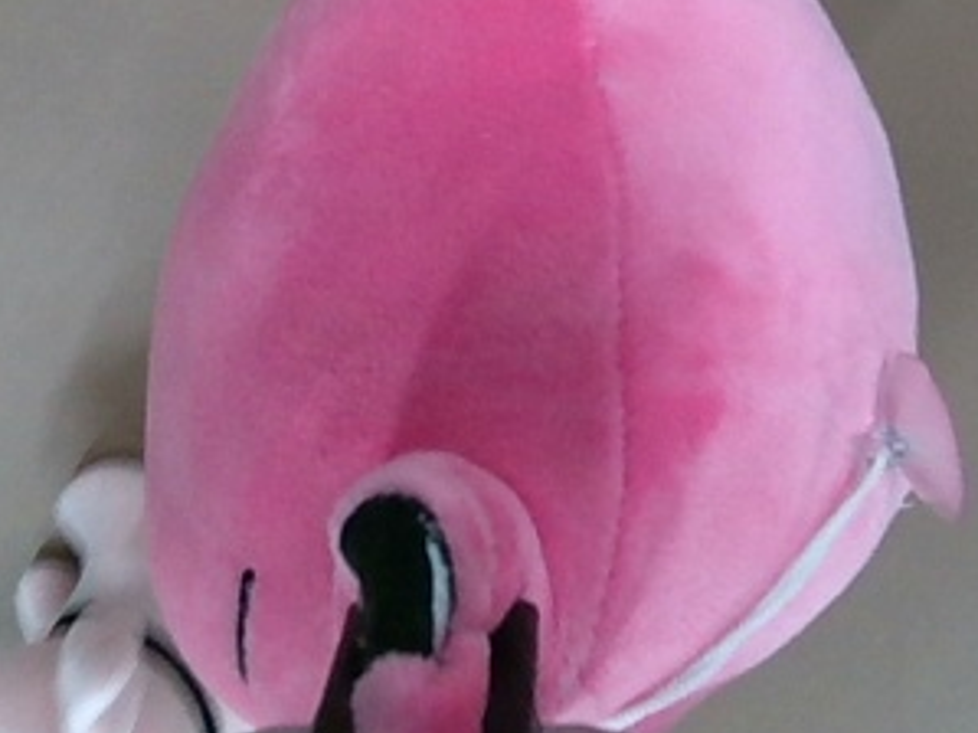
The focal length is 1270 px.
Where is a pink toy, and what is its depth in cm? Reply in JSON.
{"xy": [541, 269], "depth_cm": 16.1}
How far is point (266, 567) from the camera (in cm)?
16.1
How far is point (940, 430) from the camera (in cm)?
19.0
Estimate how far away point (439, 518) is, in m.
0.140
